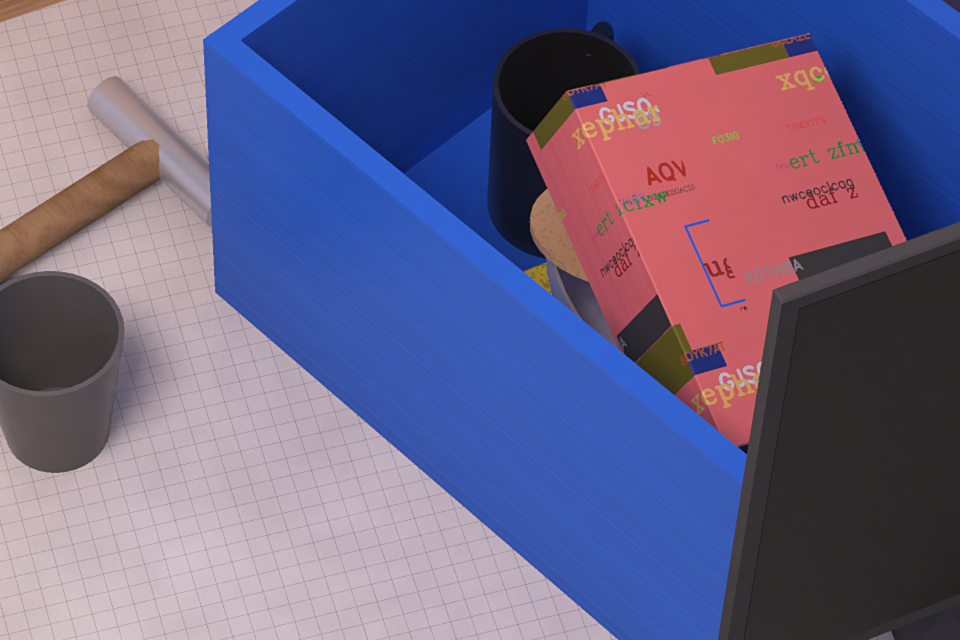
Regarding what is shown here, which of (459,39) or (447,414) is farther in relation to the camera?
(459,39)

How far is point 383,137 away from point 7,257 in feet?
0.73

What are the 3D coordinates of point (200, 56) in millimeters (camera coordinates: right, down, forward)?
(-166, -156, 2190)

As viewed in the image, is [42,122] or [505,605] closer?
[505,605]

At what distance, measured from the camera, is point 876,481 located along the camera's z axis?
65.92 inches

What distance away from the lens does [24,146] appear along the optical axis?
7.042ft

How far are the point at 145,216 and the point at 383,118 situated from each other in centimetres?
15.3

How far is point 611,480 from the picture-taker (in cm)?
185.8

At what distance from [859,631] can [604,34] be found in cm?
44.8

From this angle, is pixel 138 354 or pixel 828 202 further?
pixel 138 354

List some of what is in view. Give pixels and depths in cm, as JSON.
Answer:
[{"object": "cup", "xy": [54, 354], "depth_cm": 202.3}]

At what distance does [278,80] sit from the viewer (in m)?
1.90

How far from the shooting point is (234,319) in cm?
207.8

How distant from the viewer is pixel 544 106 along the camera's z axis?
6.949 feet

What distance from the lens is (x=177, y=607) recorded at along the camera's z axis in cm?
196.5

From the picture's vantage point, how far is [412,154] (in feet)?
7.00

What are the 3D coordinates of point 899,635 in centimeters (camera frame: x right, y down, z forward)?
(22.2, 16.7, 195.8)

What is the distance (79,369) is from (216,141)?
157 millimetres
